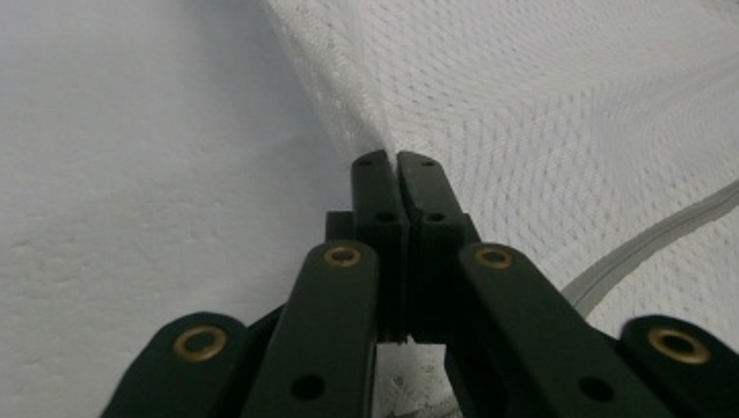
Please report the distance between the lens and the spot at (x=660, y=300). I need it in cm.

Approximately 18.3 cm.

Measure the straight-line distance from the spot at (x=512, y=42) to the spot at (x=660, y=300). I need it in cm.

Approximately 12.8 cm.

Which sits further from the lens, the spot at (x=318, y=91) or the spot at (x=635, y=267)?

The spot at (x=635, y=267).

Which of these two is further from the camera: the spot at (x=306, y=201), the spot at (x=563, y=134)?

The spot at (x=563, y=134).

Is the gap between the camera and the spot at (x=629, y=207) smaller than 8 cm? Reply YES or NO.

NO.

